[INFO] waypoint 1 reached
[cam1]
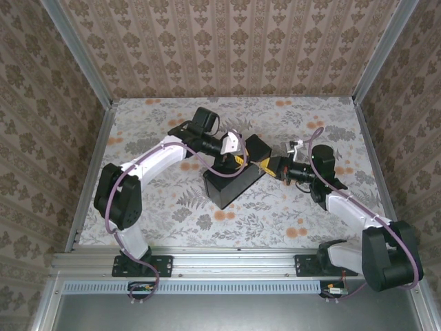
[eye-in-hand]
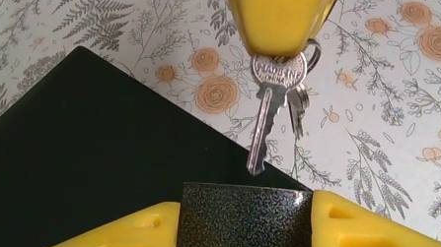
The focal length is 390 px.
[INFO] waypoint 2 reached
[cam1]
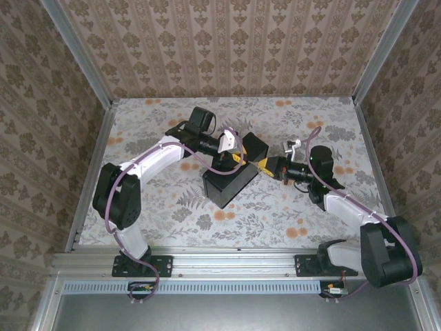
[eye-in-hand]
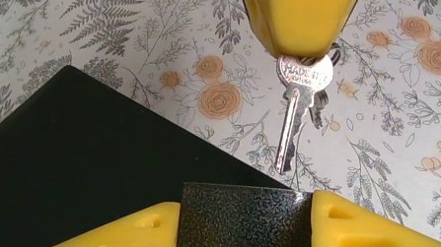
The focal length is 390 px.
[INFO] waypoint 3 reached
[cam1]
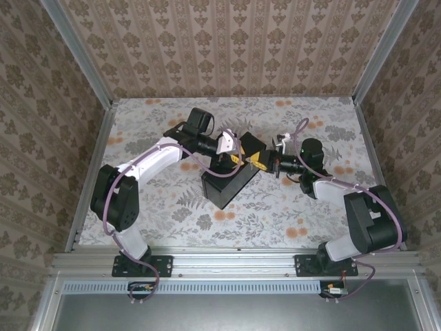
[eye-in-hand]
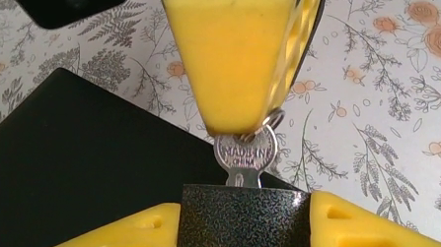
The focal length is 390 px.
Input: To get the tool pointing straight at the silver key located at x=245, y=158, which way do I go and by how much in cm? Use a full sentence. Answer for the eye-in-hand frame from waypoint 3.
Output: Pointing the fingers straight at the silver key located at x=245, y=158 calls for a shift of 0.1 centimetres to the right and 0.9 centimetres up.
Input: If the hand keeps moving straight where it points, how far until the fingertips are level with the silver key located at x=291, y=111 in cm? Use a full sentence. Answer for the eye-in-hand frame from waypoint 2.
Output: The along-axis distance from the fingertips to the silver key located at x=291, y=111 works out to 2.2 centimetres.
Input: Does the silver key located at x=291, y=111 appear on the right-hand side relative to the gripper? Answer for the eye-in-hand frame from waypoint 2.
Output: yes
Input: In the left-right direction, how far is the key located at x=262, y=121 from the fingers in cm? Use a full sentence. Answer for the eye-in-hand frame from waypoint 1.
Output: Compared with the fingertips, the key located at x=262, y=121 sits off to the side by 0.6 centimetres to the right.
